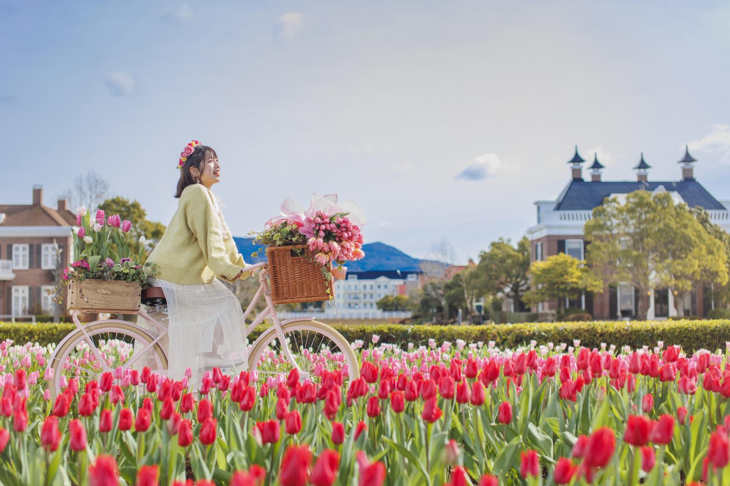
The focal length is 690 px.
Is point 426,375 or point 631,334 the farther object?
point 631,334

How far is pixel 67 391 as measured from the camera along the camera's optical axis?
274 cm

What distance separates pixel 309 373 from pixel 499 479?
2.37 m

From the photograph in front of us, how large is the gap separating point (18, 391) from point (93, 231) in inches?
68.5

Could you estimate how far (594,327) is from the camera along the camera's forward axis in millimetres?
9139

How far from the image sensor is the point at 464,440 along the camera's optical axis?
111 inches

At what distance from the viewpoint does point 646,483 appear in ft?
6.32

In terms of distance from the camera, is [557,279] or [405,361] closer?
[405,361]

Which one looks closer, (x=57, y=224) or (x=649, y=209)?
(x=649, y=209)

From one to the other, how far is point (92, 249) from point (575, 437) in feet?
11.3

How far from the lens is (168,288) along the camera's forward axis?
4442 millimetres

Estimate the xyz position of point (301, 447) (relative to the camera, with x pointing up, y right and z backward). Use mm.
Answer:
(-531, -165, -1778)

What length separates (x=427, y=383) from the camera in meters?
2.69

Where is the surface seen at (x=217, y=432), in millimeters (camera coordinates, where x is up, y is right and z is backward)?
(-779, -605, -2810)

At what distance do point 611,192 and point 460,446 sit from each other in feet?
131

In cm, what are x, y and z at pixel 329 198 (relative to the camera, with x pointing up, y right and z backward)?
(28, -23, -440)

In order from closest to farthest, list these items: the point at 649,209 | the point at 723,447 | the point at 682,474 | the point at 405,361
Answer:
the point at 723,447
the point at 682,474
the point at 405,361
the point at 649,209

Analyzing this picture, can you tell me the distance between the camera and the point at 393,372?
4004 mm

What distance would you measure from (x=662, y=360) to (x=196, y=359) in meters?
2.97

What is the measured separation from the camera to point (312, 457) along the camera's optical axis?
2361 mm

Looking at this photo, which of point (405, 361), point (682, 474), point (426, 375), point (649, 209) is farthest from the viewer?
point (649, 209)

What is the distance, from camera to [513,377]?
135 inches

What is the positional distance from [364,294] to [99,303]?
73449 mm
